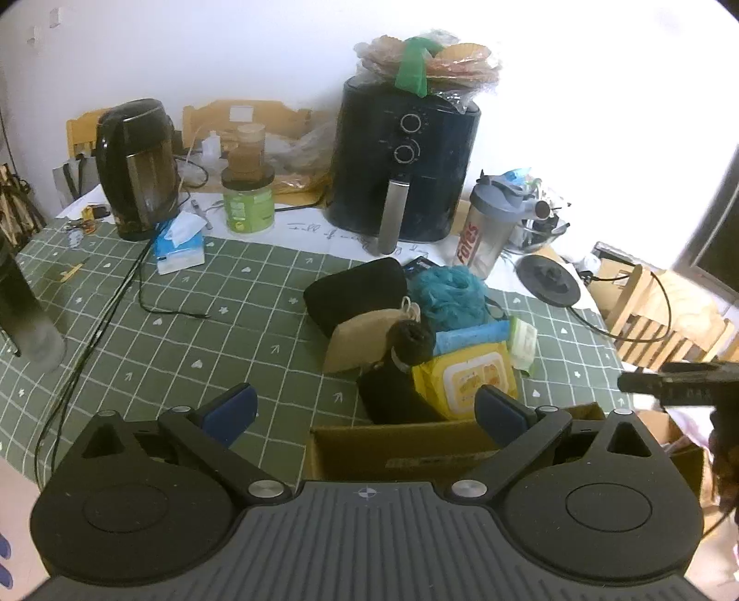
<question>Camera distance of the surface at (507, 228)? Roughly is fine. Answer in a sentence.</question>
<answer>Looking through the camera, the surface at (507, 228) is about 48 cm away.</answer>
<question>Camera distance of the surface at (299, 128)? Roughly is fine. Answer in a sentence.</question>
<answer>Looking through the camera, the surface at (299, 128) is about 76 cm away.</answer>
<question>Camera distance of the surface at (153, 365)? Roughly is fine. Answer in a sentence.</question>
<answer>Looking through the camera, the surface at (153, 365) is about 38 cm away.</answer>
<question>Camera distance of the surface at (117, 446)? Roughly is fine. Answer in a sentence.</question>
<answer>Looking through the camera, the surface at (117, 446) is about 7 cm away.</answer>
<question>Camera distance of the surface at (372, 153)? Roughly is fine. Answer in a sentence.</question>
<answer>Looking through the camera, the surface at (372, 153) is about 50 cm away.</answer>
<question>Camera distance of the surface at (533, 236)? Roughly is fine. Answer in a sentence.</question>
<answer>Looking through the camera, the surface at (533, 236) is about 61 cm away.</answer>
